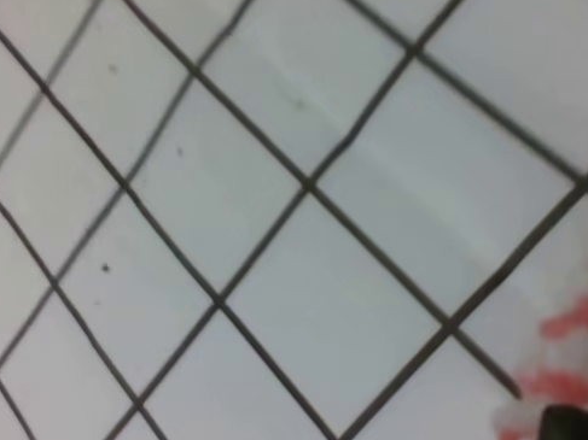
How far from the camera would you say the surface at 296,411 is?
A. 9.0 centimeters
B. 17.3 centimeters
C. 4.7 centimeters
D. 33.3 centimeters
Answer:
B
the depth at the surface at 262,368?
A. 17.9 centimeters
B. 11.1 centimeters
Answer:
A
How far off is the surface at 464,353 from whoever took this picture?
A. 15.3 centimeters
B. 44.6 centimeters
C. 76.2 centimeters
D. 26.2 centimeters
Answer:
A
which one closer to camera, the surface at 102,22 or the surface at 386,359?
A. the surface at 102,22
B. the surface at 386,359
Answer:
B
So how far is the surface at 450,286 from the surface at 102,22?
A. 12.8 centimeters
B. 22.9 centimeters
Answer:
A
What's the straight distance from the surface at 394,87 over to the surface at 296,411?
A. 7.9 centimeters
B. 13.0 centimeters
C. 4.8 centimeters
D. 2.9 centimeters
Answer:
A
